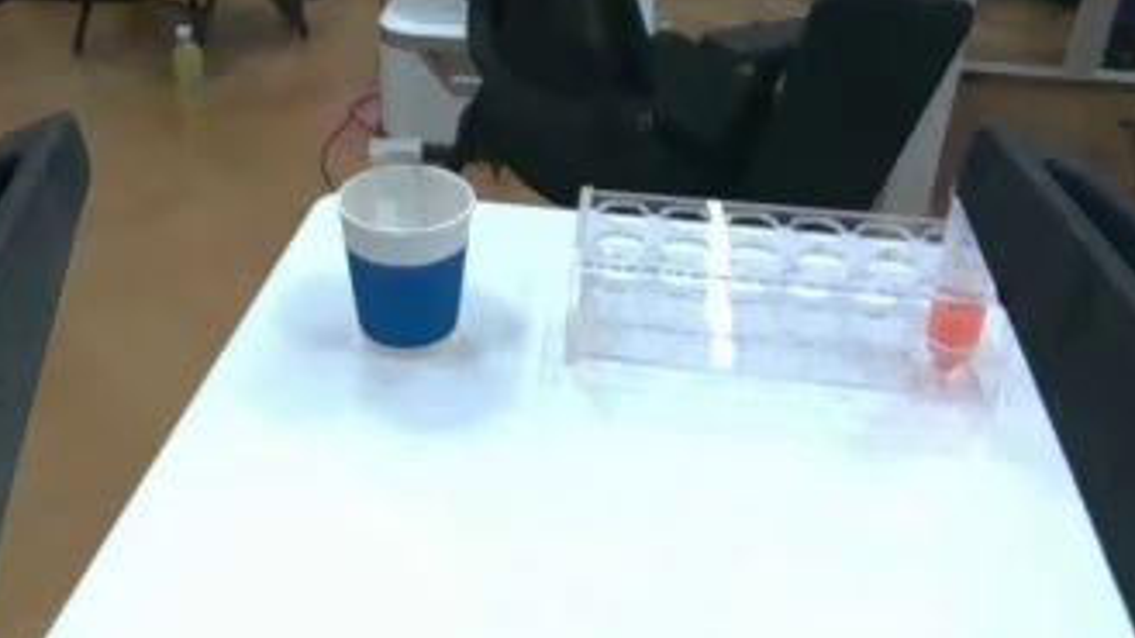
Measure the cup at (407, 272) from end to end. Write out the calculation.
Actual size ≈ 10.3 cm
Opposite edges: (407, 167), (407, 346)
Apparent size = 346 - 167 = 179 px
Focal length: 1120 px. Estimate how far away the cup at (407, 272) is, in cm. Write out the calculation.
Depth = focal length · actual size / apparent size = 1120 · 10.3 / 179 = 64.4 cm
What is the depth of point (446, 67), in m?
2.301
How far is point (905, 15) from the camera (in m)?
1.210
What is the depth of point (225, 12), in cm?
320.3
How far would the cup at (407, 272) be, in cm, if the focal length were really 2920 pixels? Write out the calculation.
Depth = focal length · actual size / apparent size = 2920 · 10.3 / 179 = 168.0 cm
